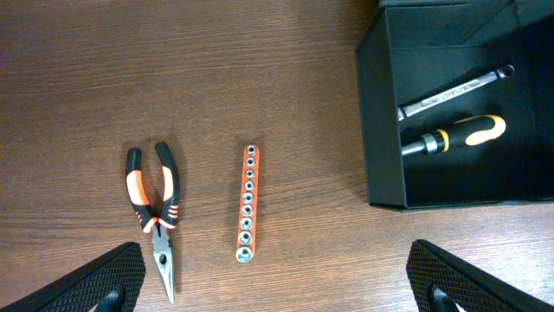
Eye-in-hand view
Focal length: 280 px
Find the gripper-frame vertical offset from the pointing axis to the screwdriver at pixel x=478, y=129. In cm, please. 2.9 cm down
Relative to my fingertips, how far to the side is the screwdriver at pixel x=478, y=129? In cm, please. 20.6 cm to the right
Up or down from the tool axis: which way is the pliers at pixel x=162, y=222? down
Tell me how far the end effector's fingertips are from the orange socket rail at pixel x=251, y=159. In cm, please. about 20.6 cm
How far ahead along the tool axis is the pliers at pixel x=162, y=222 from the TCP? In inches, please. about 6.2 in
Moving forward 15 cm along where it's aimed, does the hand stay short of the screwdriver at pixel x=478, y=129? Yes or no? yes
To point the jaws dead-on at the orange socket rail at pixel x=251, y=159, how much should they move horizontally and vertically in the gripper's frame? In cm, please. 2.7 cm to the left and 6.1 cm down
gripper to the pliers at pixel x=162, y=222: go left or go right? left
